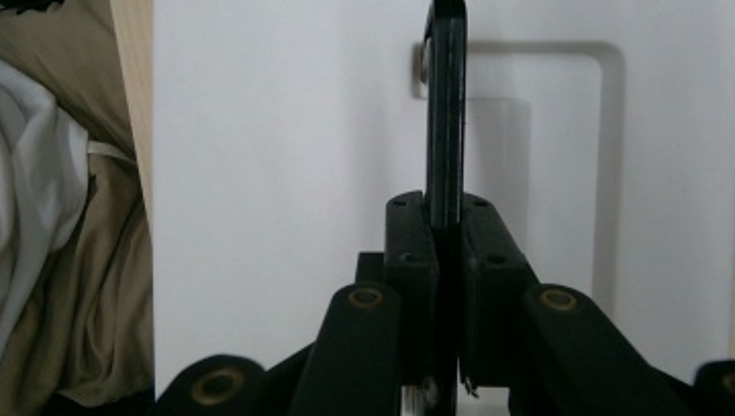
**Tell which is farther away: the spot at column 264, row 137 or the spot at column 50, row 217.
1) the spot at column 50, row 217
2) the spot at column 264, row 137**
1

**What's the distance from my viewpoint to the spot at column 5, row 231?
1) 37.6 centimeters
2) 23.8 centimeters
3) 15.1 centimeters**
1

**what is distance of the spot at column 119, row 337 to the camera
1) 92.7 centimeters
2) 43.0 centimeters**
2

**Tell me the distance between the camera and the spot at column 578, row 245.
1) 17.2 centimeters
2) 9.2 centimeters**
1

